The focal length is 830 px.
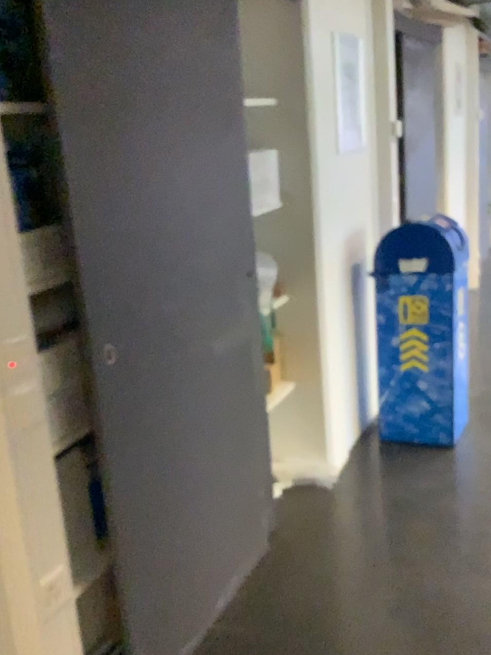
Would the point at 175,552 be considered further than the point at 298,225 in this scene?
No

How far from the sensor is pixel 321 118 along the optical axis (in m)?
3.55

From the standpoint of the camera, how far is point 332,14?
149 inches

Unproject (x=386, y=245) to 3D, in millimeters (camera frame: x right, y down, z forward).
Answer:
(661, -386, 3966)

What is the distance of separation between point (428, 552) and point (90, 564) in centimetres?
133

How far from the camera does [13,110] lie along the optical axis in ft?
6.24

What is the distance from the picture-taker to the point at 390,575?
291cm

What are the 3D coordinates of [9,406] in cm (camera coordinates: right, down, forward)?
(-44, 15, 153)

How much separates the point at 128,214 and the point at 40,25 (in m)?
0.50

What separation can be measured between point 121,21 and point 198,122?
496 mm

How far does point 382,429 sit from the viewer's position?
414 centimetres

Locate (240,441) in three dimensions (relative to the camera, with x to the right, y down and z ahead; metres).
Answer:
(-0.02, 0.41, 2.95)

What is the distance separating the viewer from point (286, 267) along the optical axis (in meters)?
3.46

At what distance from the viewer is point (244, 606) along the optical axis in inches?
110

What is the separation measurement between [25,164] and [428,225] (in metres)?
2.41

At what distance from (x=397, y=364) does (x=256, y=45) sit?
5.30ft

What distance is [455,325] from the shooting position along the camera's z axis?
12.8 ft

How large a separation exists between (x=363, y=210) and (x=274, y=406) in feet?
3.96

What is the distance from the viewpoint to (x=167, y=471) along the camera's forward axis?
2404 millimetres
